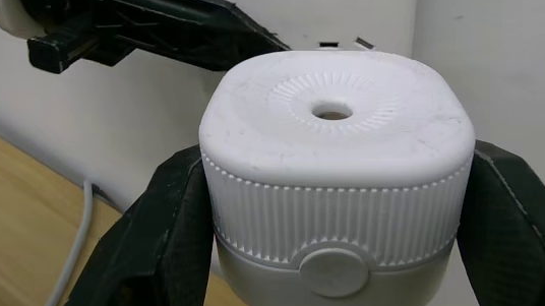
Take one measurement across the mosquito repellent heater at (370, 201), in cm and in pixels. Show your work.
Actual size ~ 5.0 cm
Opposite edges: (210, 201), (463, 201)
Size in pixels = 463 - 210 = 253 px
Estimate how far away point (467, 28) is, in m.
0.156
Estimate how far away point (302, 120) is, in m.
0.080
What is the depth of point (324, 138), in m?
0.073
